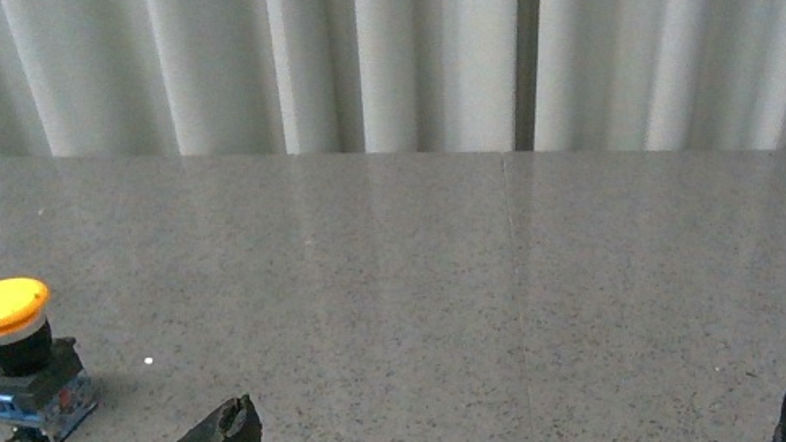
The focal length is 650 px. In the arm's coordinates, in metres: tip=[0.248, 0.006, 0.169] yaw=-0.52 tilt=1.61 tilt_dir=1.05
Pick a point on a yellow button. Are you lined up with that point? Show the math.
Yellow button: at (18, 360)
Where the gripper would land, going straight down: below the image
Error right in the image: about -0.212 m
Error up in the image: about 0.162 m
Image right, in the arm's axes = (cos(yaw), sin(yaw)) = (cos(-0.52), sin(-0.52)) = (0.868, -0.497)
Image up, in the arm's axes = (-sin(yaw), cos(yaw)) = (0.497, 0.868)
Move = error right * image right + error up * image up = -0.212 * (0.868, -0.497) + 0.162 * (0.497, 0.868) = (-0.104, 0.246) m
New position = tip + move = (0.248, 0.006) + (-0.104, 0.246) = (0.144, 0.252) m
Length of the move = sqrt((-0.104)^2 + 0.246^2) = 0.267 m
Lined up (within 0.02 m)? 0.267 >= 0.02, so no
